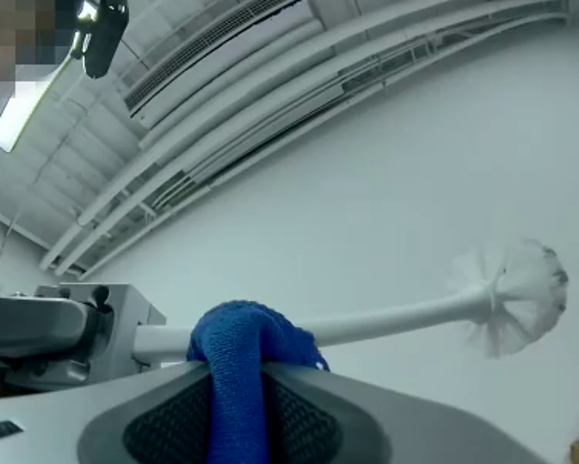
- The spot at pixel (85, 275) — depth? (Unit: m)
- 1.85 meters
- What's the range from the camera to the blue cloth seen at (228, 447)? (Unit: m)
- 0.07 meters
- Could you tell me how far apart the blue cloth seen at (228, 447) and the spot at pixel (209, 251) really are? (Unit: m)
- 1.36 meters
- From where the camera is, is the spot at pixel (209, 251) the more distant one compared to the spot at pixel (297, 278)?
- yep
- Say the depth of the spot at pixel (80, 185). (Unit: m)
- 1.54 meters
